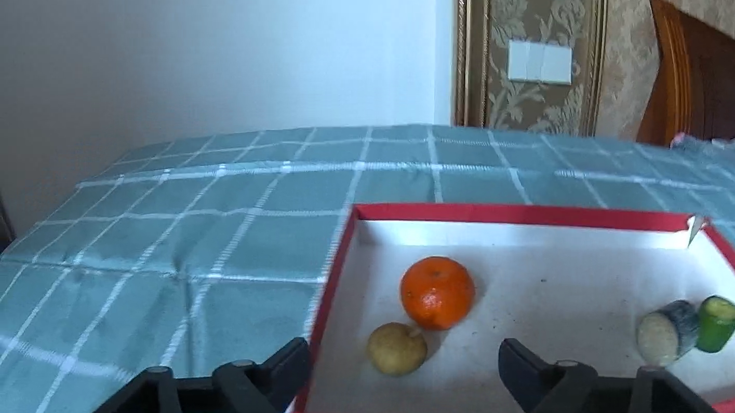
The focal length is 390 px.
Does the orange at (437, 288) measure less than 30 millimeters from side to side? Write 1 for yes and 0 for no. 0
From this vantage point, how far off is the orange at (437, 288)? 0.214 meters
